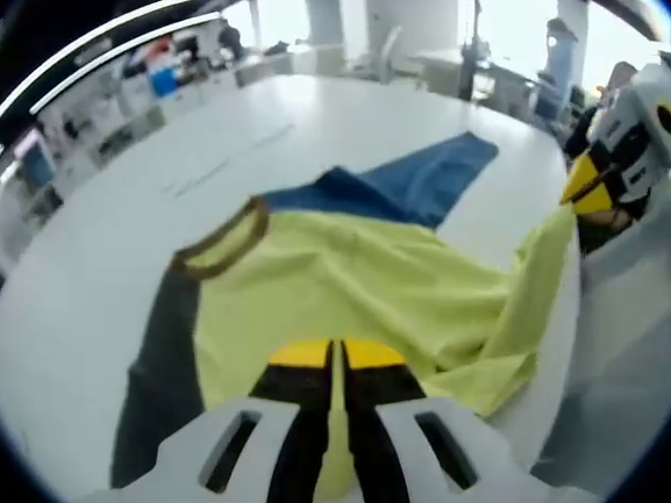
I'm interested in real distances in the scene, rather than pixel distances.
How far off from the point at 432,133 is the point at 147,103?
7.660 ft

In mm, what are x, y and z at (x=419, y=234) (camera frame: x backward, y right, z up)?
(-253, 89, 18)

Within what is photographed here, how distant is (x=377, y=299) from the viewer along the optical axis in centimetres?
21.2

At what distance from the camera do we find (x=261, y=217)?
11.33 inches

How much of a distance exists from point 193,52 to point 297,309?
16.098 feet

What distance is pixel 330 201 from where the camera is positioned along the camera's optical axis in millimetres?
299

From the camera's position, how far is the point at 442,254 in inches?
9.30

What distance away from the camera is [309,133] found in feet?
1.470

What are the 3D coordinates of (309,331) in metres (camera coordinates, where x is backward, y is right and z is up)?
(-0.199, -0.021, -0.067)

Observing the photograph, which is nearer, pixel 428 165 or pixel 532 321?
pixel 532 321

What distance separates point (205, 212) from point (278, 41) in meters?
3.018

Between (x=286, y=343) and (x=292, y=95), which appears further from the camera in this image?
(x=292, y=95)

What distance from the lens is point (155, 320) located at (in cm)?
20.6

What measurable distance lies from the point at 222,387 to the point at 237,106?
790 millimetres

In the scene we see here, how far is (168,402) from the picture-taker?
0.500 ft

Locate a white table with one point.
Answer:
[92,265]

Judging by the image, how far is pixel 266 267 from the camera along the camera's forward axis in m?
0.240

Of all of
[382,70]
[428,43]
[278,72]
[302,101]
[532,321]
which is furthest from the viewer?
[428,43]
